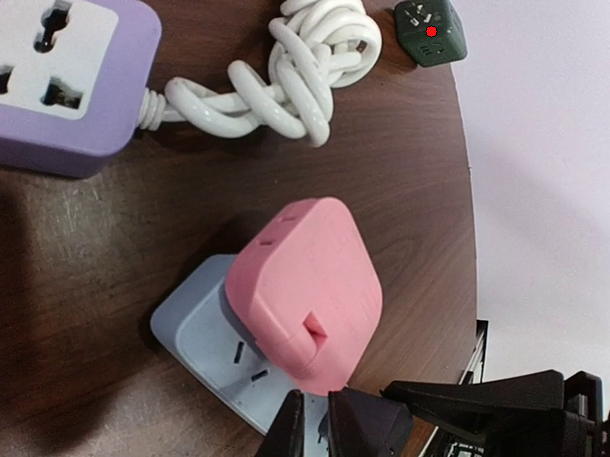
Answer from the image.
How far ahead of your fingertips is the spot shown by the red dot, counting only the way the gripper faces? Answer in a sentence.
It's 232 mm.
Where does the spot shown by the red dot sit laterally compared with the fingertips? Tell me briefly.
Maybe 104 mm to the right.
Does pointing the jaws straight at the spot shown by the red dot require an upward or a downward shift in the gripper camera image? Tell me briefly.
Up in the wrist-cam view.
